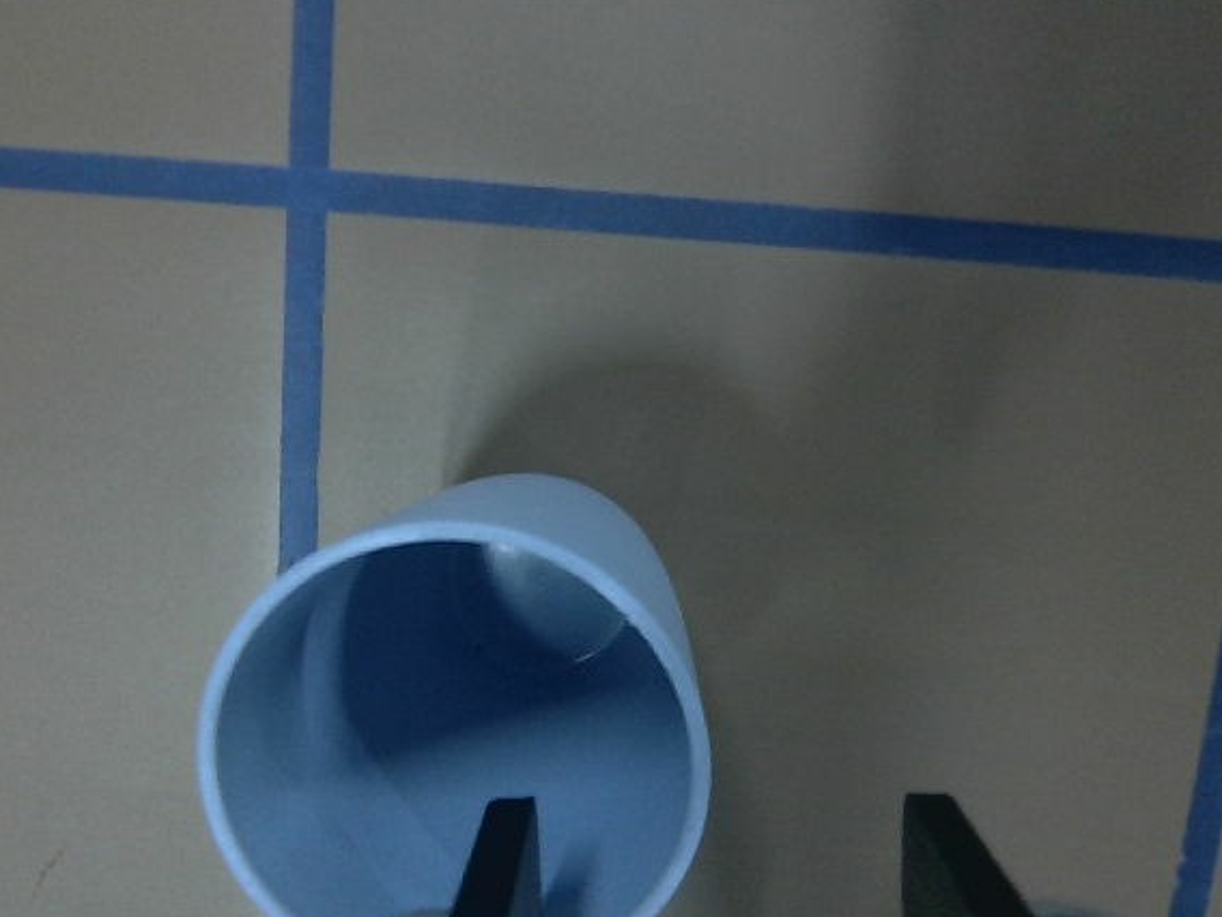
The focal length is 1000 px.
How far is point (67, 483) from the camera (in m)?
0.254
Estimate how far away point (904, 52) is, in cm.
23.0
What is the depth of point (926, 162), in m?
0.234
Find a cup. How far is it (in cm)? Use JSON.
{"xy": [478, 649], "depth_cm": 24.5}
